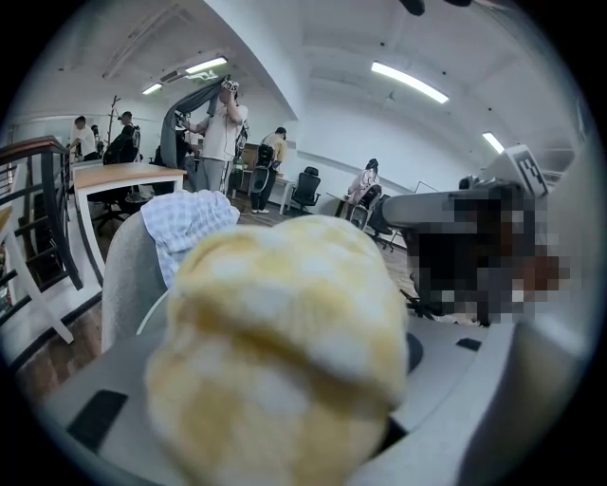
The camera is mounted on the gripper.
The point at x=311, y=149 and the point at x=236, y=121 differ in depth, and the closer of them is the point at x=236, y=121.
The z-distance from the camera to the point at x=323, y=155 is 2.74 m.
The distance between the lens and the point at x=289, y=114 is 2.20 m.
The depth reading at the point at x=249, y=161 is 3.04 m.
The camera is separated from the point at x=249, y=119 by 2.69 m.
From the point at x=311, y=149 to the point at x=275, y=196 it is 1.29 m.
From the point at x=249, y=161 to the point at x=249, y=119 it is 1.08 m.
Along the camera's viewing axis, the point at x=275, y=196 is 3.09 m out.
